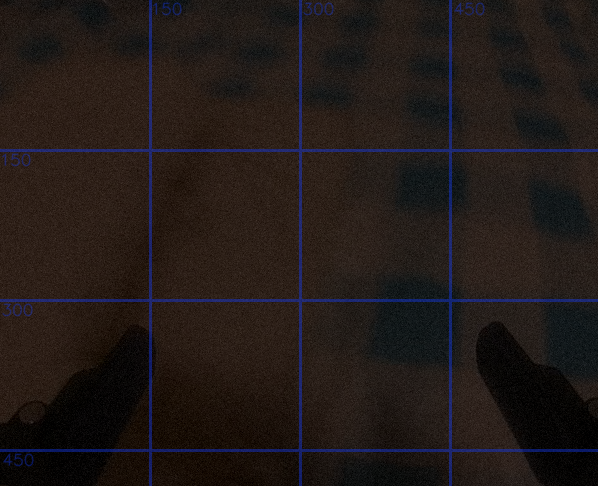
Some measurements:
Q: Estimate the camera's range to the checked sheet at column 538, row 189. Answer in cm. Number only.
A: 27.5
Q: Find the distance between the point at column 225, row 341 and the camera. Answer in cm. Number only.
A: 16.3
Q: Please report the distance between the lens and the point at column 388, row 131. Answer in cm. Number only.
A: 33.2
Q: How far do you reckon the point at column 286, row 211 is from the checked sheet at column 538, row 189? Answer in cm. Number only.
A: 21.0
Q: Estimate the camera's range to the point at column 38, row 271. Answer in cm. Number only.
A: 14.5
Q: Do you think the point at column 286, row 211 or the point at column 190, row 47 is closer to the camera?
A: point at column 286, row 211
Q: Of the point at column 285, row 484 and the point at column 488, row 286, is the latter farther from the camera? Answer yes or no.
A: Yes
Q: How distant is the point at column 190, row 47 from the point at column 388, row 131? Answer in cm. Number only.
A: 32.6
